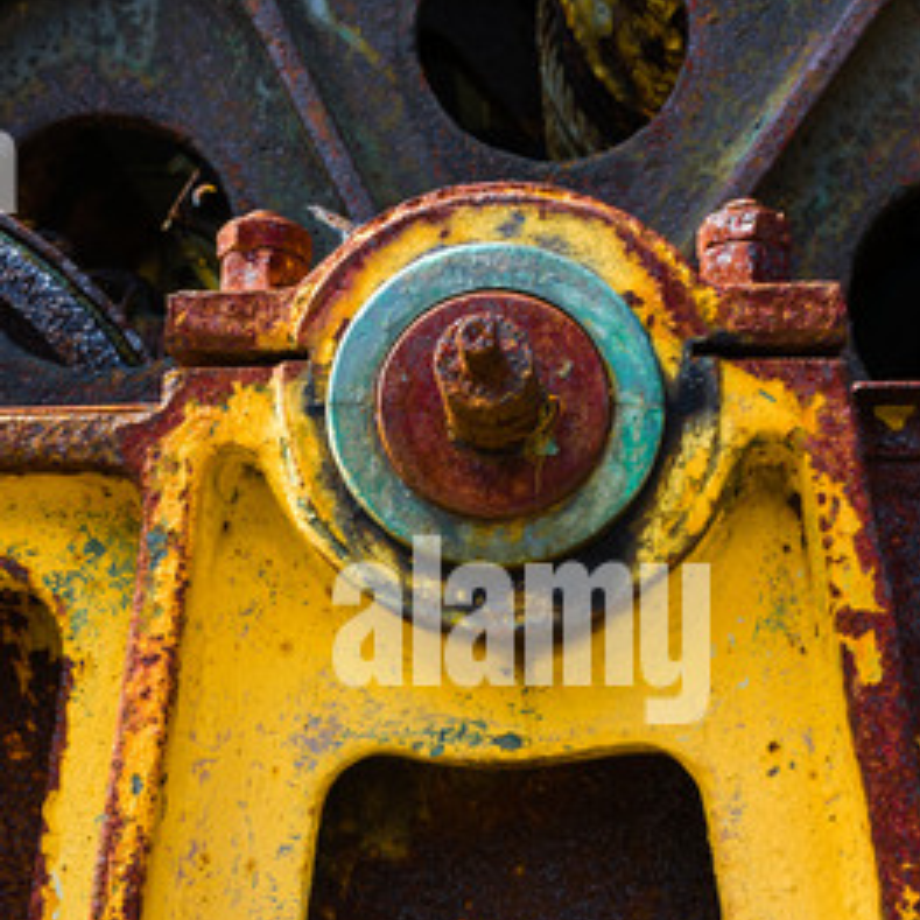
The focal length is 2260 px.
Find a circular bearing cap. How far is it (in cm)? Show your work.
Position in the image: (491, 480)
Edges: (330, 407), (662, 407)
Size in the image = 662 − 330 = 332 px
Real size ≈ 15.7 cm
Distance = focal length × real size ÷ size in the image = 2260 × 15.7 ÷ 332 = 106.9 cm
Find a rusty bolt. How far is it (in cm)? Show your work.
Position in the image: (487, 383)
Edges: (473, 313), (505, 446)
Size in the image = √((505 − 473)² + (446 − 313)²) = 137 px
Real size ≈ 6.2 cm
Distance = focal length × real size ÷ size in the image = 2260 × 6.2 ÷ 137 = 102.3 cm
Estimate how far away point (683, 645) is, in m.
1.106
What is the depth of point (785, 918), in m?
1.069
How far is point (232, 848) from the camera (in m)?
1.086
